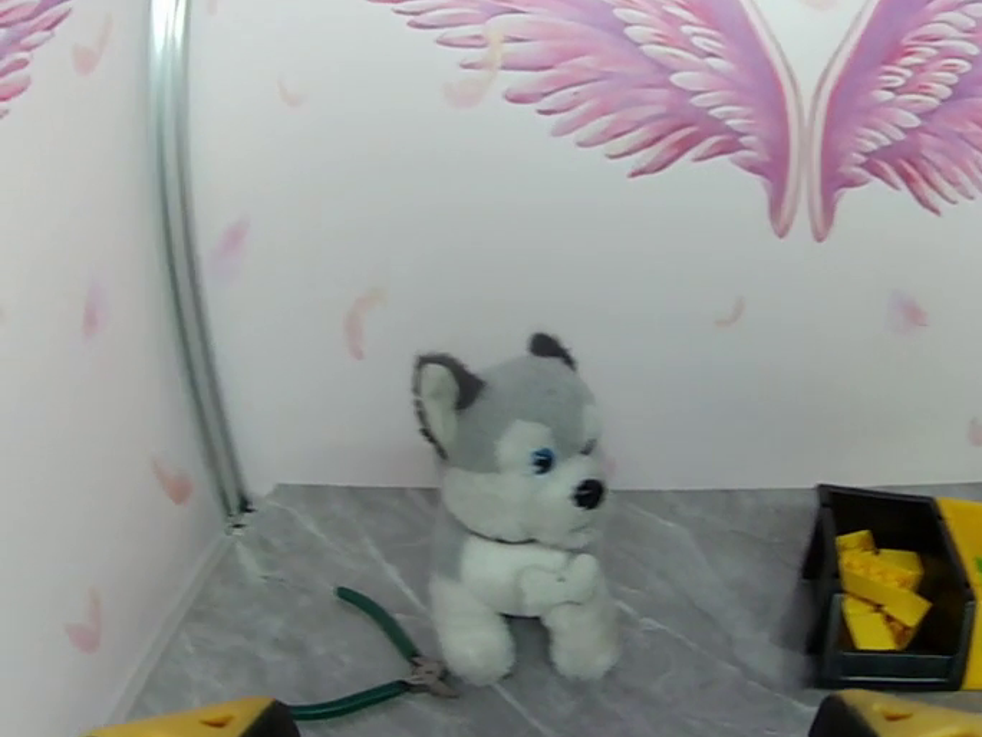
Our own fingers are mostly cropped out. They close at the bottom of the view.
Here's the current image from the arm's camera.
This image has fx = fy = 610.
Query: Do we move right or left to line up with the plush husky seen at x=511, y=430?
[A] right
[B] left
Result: [B] left
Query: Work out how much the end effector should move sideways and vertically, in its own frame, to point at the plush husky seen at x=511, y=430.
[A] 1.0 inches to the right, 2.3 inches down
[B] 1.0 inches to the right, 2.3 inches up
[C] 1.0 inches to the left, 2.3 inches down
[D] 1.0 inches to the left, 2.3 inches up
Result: [C] 1.0 inches to the left, 2.3 inches down
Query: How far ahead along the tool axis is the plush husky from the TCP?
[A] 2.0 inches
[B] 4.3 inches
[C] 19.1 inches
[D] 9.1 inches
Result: [D] 9.1 inches
